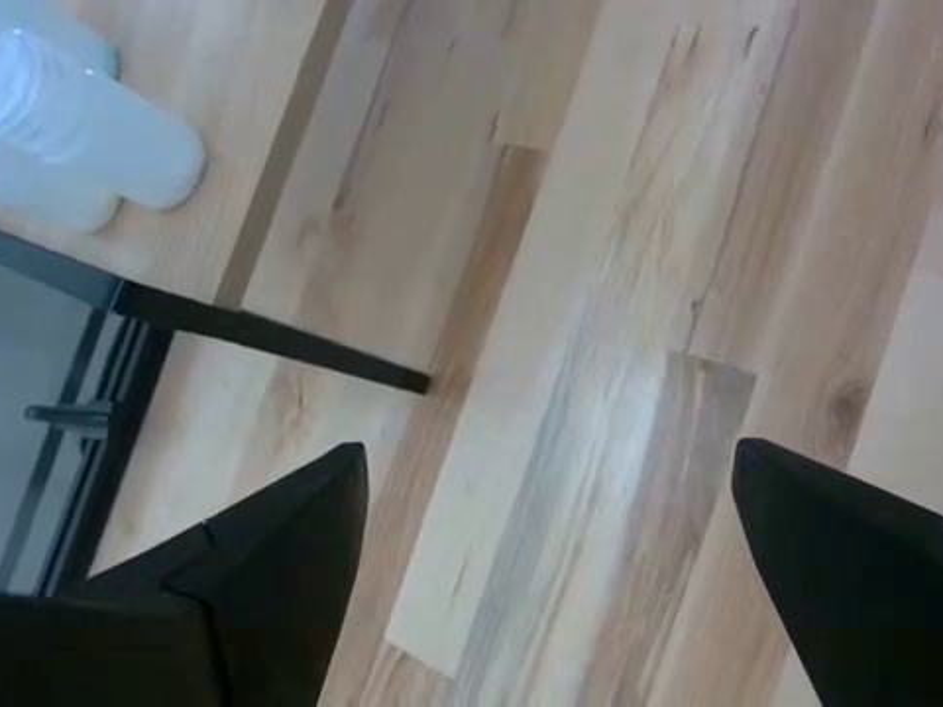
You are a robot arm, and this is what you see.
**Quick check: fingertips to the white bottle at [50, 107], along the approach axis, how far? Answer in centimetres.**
9.7

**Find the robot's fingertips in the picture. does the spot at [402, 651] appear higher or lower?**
lower

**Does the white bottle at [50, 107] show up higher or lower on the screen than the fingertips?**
higher

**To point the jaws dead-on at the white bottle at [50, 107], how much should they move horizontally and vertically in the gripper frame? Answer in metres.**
0.137 to the left, 0.062 up

